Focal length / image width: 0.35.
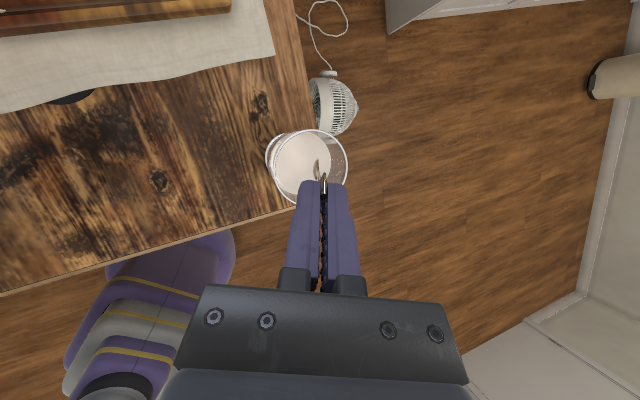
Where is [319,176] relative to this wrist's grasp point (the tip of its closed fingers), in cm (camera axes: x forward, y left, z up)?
(2.8, 0.1, 1.2)

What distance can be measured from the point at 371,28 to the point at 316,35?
10.26 inches

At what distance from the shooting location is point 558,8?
53.82 inches

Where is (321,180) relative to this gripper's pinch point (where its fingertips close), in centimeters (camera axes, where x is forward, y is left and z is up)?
(-0.2, 0.0, 0.7)

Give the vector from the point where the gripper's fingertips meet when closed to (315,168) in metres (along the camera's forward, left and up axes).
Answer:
(0.064, 0.005, 0.022)

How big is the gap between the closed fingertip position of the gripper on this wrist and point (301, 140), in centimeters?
16.1

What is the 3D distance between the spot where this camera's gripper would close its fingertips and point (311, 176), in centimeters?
16.4

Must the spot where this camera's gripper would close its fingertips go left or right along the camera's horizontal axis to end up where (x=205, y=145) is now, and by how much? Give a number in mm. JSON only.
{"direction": "left", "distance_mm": 145}

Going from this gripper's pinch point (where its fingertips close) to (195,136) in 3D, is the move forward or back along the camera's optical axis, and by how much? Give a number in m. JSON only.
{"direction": "forward", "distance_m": 0.170}

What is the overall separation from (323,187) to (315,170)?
0.08m

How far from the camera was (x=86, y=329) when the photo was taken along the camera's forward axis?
546mm

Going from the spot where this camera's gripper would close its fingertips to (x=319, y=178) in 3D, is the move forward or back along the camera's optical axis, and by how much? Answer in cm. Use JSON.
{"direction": "forward", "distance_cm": 2.2}

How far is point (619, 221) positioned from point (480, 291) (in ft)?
4.08

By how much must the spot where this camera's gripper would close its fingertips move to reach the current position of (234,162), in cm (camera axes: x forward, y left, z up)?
(19.2, 11.5, 4.6)

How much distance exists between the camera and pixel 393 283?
1.52 meters

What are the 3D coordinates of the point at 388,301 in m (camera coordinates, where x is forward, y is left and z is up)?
(0.070, -0.020, -0.029)

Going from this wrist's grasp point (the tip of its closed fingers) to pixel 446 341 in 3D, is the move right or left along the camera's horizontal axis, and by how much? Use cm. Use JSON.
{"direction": "right", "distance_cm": 3.2}

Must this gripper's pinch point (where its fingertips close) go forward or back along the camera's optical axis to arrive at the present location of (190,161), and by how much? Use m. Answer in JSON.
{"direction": "forward", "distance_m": 0.175}

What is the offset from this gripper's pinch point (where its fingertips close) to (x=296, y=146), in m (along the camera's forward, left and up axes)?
(0.146, 0.028, 0.057)

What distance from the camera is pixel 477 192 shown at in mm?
1548
